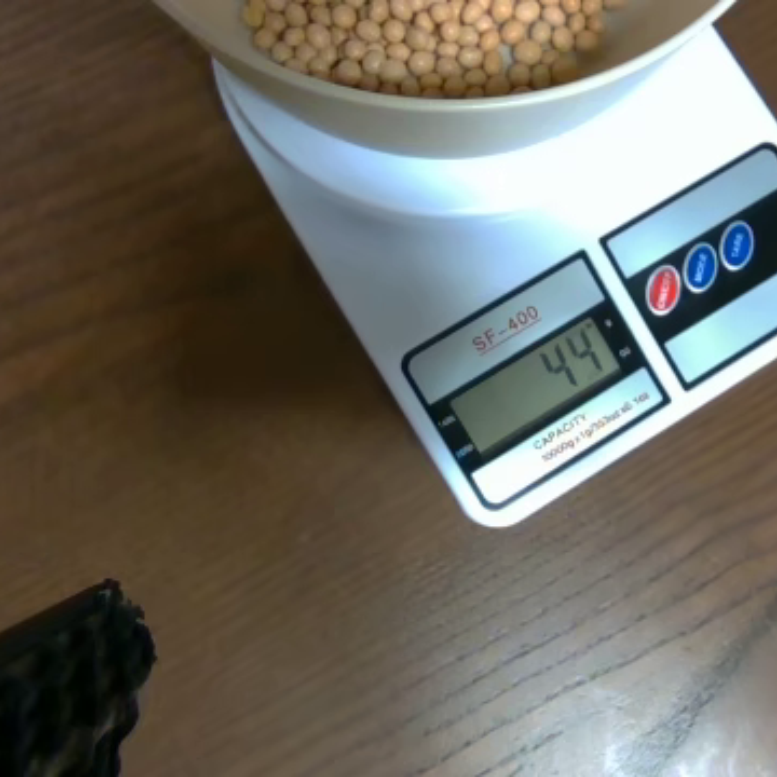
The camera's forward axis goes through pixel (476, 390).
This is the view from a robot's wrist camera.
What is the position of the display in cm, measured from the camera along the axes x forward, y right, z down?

(21.6, 2.4, -0.5)

